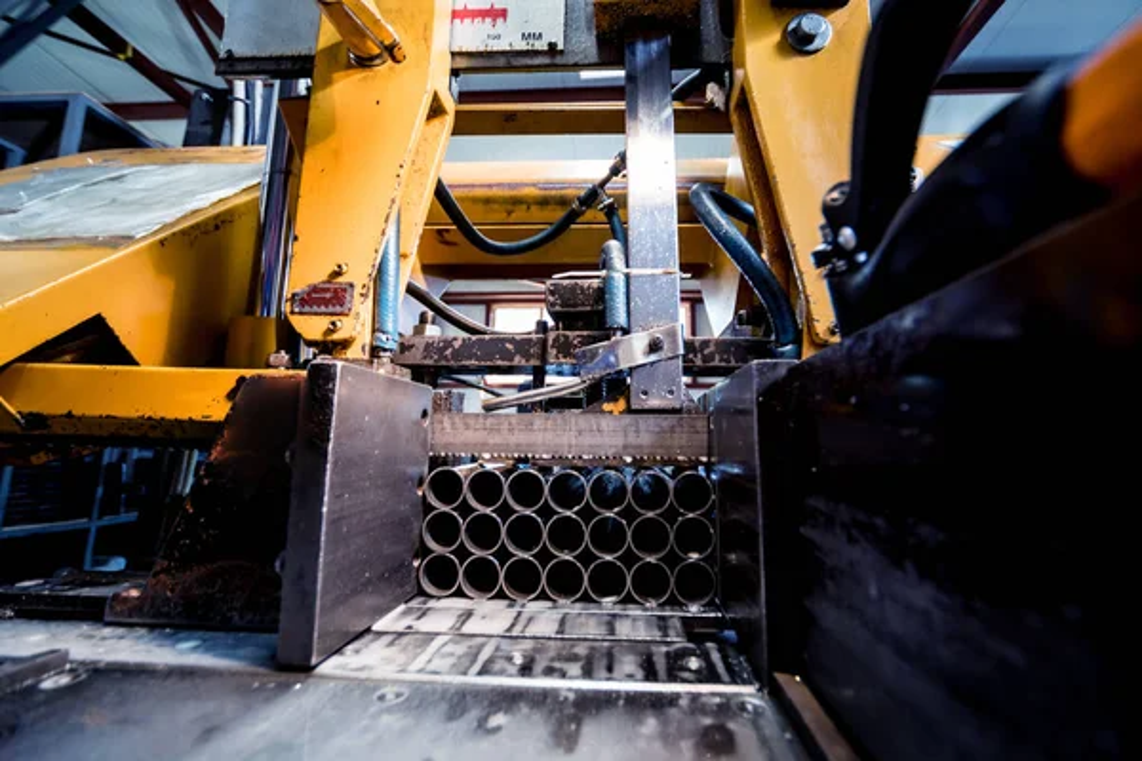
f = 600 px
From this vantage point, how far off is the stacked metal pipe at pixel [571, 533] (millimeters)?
Approximately 564mm.

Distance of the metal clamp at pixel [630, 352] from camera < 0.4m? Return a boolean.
False

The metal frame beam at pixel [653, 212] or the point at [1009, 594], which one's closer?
The point at [1009, 594].

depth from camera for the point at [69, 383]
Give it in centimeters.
Approximately 55.7cm.

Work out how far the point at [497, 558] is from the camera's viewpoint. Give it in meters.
Approximately 0.535m.

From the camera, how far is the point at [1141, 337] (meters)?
Approximately 0.196m.

